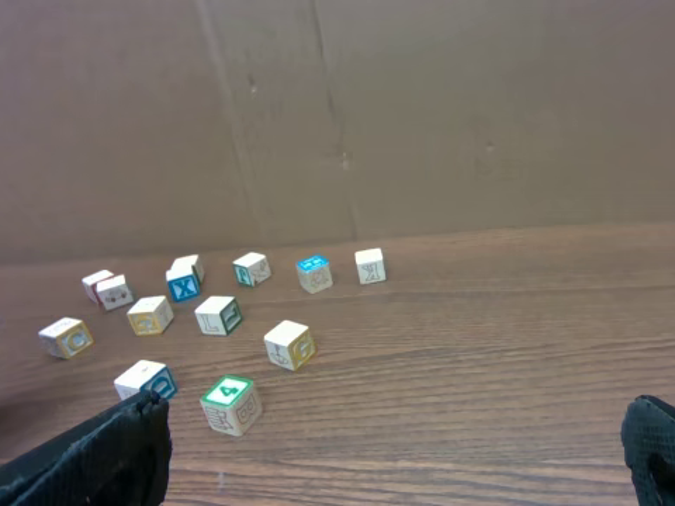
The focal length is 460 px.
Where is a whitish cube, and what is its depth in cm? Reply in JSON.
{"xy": [65, 336], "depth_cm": 46.4}
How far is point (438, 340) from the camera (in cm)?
41.9
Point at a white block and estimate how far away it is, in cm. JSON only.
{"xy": [290, 343], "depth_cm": 39.5}
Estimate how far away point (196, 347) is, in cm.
45.7
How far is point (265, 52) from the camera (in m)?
0.563
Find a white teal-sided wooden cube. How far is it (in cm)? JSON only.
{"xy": [231, 401], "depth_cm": 33.5}
